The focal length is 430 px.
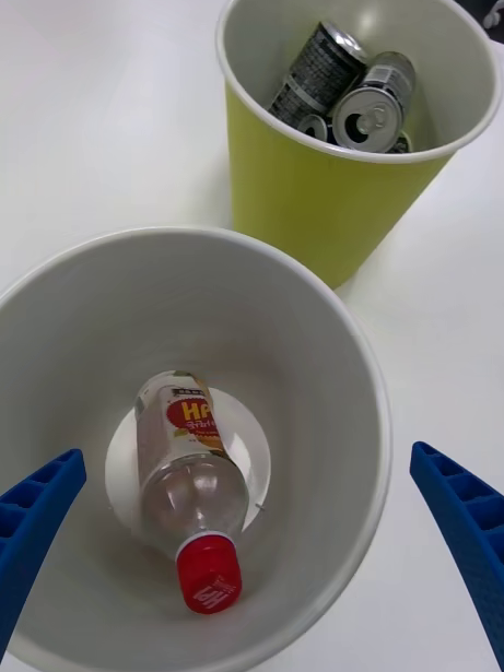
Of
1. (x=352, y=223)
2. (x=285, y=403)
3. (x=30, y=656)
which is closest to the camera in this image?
(x=30, y=656)

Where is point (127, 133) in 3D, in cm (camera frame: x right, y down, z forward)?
(-15.4, -24.9, 52.7)

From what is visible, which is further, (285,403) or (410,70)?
(410,70)

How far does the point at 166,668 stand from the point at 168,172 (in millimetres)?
481

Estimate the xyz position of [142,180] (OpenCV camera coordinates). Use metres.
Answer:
(-0.129, -0.183, 0.505)

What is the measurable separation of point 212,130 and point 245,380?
35.8 cm

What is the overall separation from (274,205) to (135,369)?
17.1cm

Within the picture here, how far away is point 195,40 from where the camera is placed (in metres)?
0.61

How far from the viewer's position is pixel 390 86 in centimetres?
32.0

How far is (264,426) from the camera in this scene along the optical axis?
0.36 m

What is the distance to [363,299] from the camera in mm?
487

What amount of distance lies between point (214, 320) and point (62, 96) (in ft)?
1.41

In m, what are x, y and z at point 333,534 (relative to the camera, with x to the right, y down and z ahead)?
(0.041, 0.100, 0.214)

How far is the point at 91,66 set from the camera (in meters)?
0.56

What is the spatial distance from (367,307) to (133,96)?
0.40m

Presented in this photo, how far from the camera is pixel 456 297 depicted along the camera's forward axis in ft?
1.64

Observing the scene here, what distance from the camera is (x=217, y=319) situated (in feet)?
0.98

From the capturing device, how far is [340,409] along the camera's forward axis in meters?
0.24

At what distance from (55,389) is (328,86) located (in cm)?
33.0

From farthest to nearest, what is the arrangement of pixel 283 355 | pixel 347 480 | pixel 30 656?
pixel 283 355, pixel 347 480, pixel 30 656

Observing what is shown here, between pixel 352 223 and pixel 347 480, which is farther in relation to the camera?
pixel 352 223

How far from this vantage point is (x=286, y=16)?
1.163 ft

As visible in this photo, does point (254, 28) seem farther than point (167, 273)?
Yes
